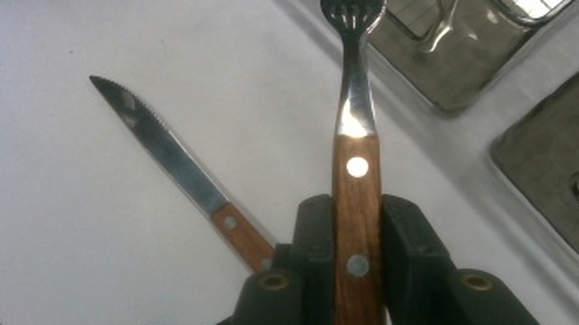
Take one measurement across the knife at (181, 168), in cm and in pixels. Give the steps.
Physical size ≈ 1.4 cm
Opposite edges: (172, 177), (193, 158)
Size in the image = √((193 − 172)² + (177 − 158)²) = 28 px
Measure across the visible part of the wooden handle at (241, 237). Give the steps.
Physical size ≈ 1.4 cm
Opposite edges: (232, 246), (254, 227)
Size in the image = √((254 − 232)² + (246 − 227)²) = 29 px
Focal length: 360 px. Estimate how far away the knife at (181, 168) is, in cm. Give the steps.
Depth = focal length × physical size ÷ size in the image = 360 × 1.4 ÷ 28 = 18.0 cm
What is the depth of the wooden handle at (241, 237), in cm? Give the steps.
Depth = focal length × physical size ÷ size in the image = 360 × 1.4 ÷ 29 = 17.4 cm
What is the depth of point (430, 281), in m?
0.072
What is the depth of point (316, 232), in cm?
7.9
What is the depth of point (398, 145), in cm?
19.8
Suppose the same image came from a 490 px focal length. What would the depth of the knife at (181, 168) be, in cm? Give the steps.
Depth = focal length × physical size ÷ size in the image = 490 × 1.4 ÷ 28 = 24.5 cm
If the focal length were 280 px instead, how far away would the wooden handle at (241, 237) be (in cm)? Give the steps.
Depth = focal length × physical size ÷ size in the image = 280 × 1.4 ÷ 29 = 13.5 cm
